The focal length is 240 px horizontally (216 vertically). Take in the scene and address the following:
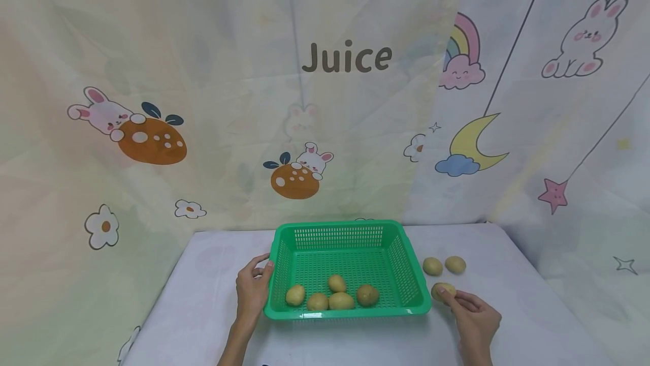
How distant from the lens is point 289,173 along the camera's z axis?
2.049 ft

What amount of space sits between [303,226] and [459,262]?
0.428 m

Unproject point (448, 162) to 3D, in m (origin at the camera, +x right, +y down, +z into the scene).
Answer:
(0.329, -0.058, 0.623)

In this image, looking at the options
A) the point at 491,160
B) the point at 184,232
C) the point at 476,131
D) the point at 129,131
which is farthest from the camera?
the point at 184,232

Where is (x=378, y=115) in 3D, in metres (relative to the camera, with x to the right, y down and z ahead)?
(0.122, -0.163, 0.521)

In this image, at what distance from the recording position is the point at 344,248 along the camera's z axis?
2.330ft

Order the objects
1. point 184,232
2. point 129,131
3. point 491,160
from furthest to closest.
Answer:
point 184,232 → point 491,160 → point 129,131

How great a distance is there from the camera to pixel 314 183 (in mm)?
642

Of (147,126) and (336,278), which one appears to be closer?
(147,126)

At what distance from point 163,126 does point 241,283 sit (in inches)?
16.10

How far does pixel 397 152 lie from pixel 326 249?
14.66 inches

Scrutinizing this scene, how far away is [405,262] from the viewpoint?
1.899 ft

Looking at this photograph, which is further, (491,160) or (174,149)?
(491,160)

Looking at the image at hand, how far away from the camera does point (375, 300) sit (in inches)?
21.87

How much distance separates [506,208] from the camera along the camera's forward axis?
73.6 cm

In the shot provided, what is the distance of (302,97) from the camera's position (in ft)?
1.595

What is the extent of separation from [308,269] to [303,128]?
0.419 m

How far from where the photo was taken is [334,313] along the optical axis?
544 mm

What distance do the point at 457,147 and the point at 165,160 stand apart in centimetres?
71.4

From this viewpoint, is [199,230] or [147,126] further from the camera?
[199,230]

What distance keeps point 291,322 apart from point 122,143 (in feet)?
1.896

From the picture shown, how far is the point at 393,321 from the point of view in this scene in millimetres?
545

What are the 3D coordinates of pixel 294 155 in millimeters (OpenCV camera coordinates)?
(-72, -75, 590)
